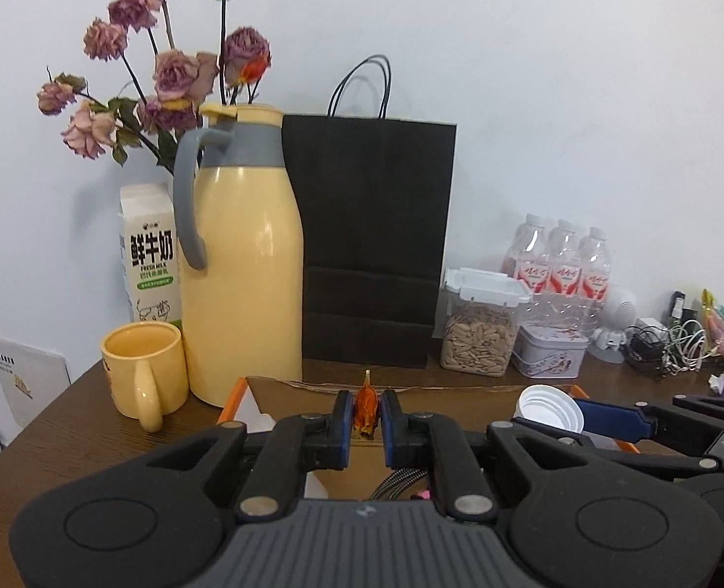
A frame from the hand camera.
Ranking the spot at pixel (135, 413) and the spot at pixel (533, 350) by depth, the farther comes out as the spot at pixel (533, 350).
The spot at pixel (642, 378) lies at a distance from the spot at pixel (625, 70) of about 57.3cm.
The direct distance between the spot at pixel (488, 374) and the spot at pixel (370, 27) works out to 56.6cm.
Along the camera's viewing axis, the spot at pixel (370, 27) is 47.2cm out.
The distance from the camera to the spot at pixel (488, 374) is 48.7cm.
